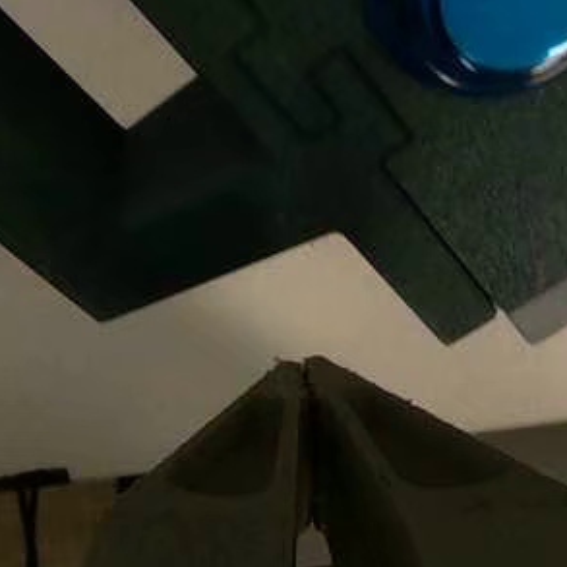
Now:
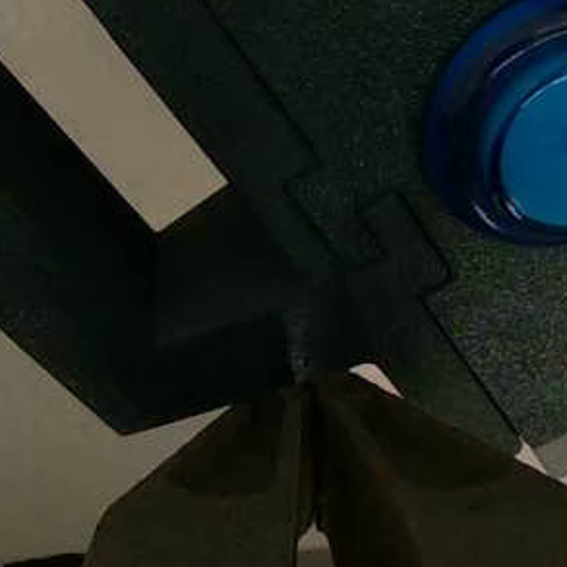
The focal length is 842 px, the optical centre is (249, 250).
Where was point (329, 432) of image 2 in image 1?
on the gripper
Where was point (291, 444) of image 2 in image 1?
on the gripper
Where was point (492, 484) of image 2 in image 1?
on the gripper
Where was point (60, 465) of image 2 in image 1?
[28, 378]
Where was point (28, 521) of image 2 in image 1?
[0, 438]
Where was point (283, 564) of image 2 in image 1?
on the gripper
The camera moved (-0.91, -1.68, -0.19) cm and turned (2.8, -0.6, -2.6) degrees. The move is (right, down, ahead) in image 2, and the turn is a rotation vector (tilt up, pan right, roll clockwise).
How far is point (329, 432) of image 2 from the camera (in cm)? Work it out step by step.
Match in image 1: it moves with the camera, so can't triangulate
Depth ≈ 11.5 cm
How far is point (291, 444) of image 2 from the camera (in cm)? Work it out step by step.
Match in image 1: it moves with the camera, so can't triangulate
Depth ≈ 10.2 cm
